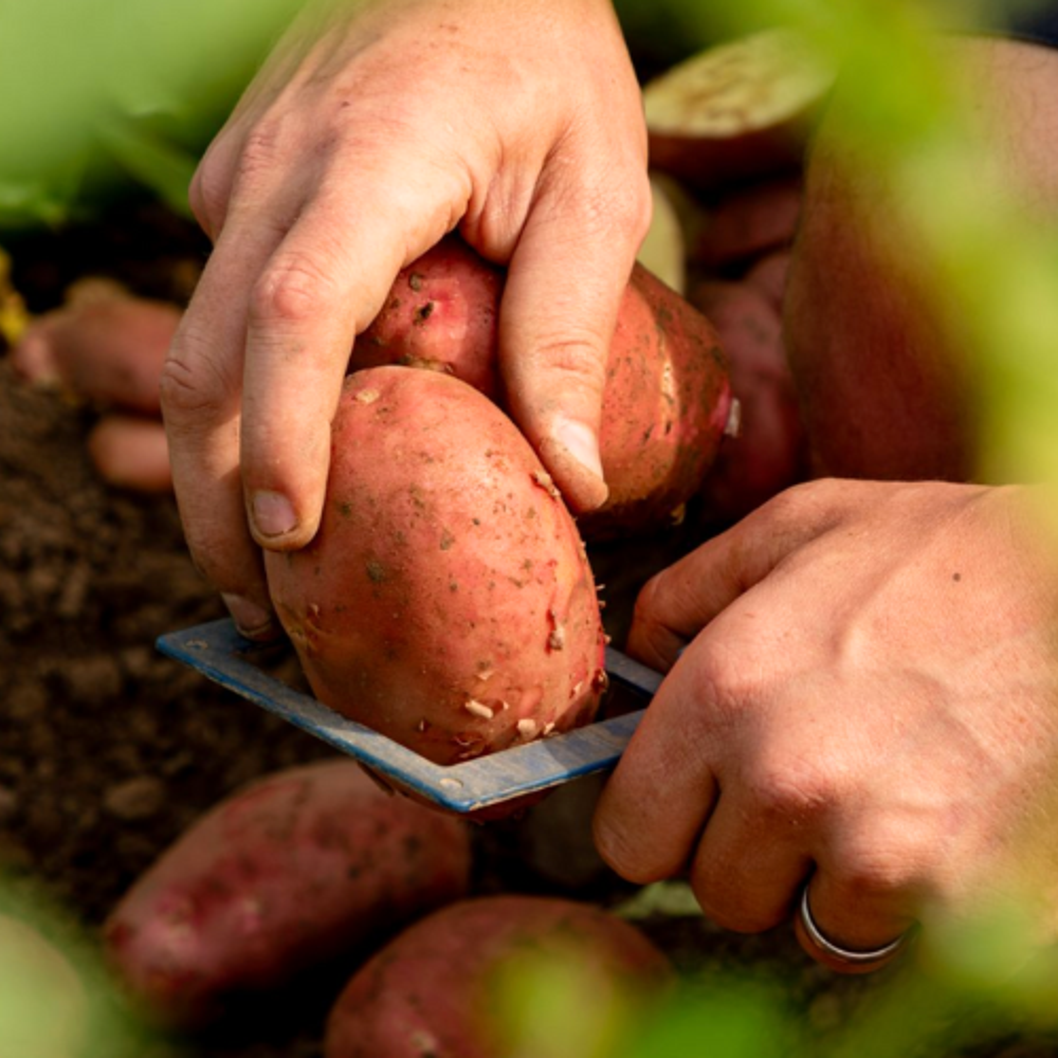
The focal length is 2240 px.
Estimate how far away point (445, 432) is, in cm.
44.3
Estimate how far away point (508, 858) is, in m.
0.62
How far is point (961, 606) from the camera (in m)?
0.43
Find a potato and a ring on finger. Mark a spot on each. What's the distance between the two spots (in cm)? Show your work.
Potato: pixel (441, 576), depth ≈ 44.0 cm
Ring on finger: pixel (843, 951), depth ≈ 46.0 cm
Offset across the image ≈ 11.3 cm
Depth offset = 46.0 - 44.0 = 2.0 cm
Straight-line distance = sqrt(offset across the image^2 + depth offset^2) = sqrt(11.3^2 + 2.0^2) = 11.5 cm
